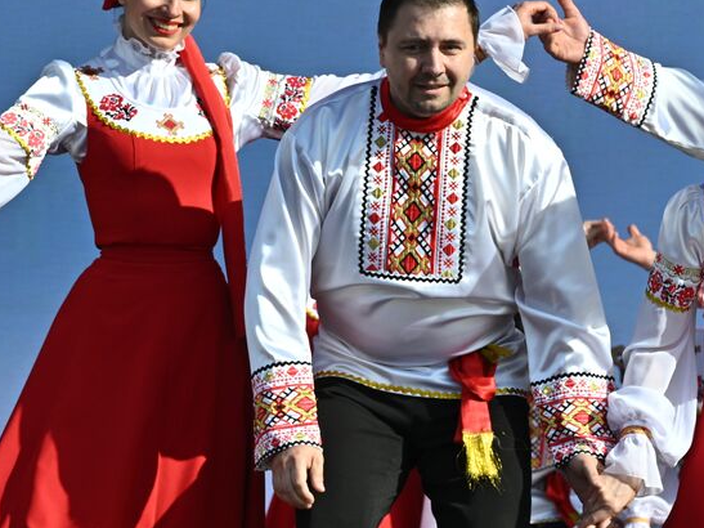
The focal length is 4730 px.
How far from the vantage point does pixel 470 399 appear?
708 cm

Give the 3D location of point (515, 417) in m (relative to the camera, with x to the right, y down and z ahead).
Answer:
(0.25, 0.23, 7.18)

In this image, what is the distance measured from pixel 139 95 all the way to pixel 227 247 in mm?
306

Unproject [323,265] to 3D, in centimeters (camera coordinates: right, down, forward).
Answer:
(-4, 0, 715)

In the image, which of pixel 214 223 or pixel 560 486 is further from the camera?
pixel 560 486

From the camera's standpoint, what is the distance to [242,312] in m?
7.59

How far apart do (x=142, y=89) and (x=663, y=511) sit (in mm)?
2020

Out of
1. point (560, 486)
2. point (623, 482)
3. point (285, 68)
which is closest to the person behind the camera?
point (623, 482)

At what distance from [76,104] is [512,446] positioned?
3.30 feet

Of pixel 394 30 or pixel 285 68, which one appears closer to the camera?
pixel 394 30

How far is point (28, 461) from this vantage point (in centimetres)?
739

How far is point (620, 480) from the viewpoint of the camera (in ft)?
23.0

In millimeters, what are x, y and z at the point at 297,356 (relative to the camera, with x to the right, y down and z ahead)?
(-80, 136, 6993)

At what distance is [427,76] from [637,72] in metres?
1.09

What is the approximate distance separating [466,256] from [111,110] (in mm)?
801

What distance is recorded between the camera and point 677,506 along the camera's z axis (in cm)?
721

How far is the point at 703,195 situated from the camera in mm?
7374

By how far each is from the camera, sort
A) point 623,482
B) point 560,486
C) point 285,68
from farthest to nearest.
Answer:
point 285,68
point 560,486
point 623,482

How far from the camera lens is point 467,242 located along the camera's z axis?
7.12 metres

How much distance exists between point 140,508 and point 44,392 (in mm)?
240

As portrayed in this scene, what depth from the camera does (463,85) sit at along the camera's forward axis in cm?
726

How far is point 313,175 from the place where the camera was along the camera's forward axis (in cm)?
713
